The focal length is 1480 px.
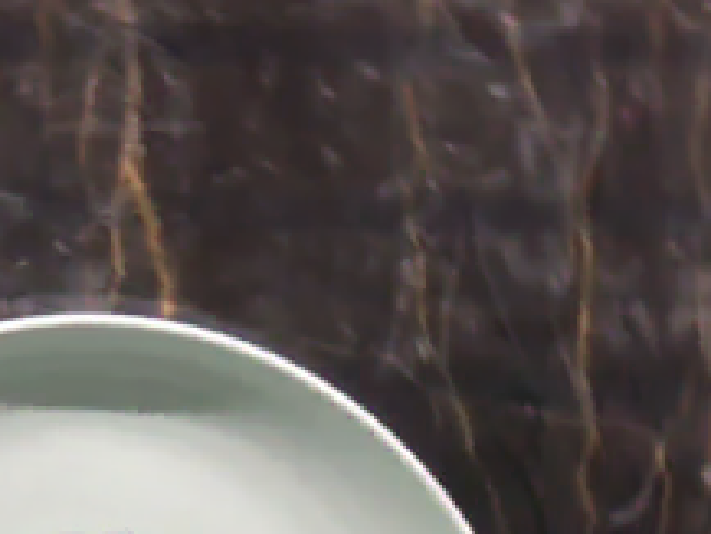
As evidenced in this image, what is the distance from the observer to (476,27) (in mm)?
339

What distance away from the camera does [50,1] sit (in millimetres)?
333

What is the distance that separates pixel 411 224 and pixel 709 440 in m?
0.08

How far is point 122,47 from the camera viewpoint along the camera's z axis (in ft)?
1.10

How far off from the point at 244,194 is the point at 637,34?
0.310 feet

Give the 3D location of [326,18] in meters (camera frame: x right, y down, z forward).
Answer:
(-0.006, -0.057, 0.337)

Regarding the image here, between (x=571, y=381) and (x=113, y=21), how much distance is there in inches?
5.24

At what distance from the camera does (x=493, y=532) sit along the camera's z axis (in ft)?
1.17

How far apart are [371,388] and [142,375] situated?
0.05 m

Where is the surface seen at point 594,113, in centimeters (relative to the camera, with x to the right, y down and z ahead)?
(5.3, -3.5, 34.4)

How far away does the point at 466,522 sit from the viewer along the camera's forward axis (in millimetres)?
355

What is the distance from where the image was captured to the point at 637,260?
349 mm

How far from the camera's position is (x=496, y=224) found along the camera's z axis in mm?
346

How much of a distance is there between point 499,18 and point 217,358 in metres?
0.10

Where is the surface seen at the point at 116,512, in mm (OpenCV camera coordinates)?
(-56, 58, 347)

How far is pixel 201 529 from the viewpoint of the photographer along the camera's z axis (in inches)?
13.70

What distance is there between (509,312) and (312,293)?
4.5cm

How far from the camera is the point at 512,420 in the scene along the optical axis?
0.35m
